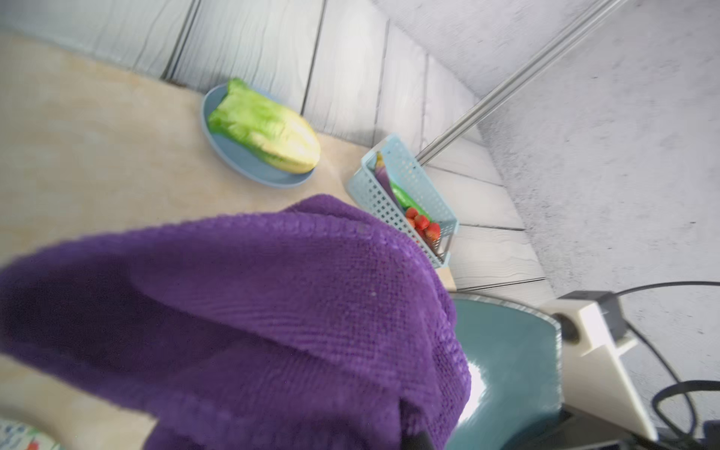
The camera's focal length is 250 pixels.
The distance from the camera to the spot at pixel 556,183 is 0.630 meters.
In camera coordinates, the spot at pixel 160,132 has a depth of 0.354 meters.
From the viewpoint of this photo, the spot at pixel 308,58 is 0.449 meters away.
Taking depth into account, the spot at pixel 556,183 and the spot at pixel 308,58 are 0.632 meters apart.
The image puts the spot at pixel 405,158 at a depth of 0.648 meters.
Of the spot at pixel 456,278 and the spot at pixel 72,407, the one farther from the camera is the spot at pixel 456,278.
From where the picture was taken, the spot at pixel 603,172 is about 0.560 meters away.
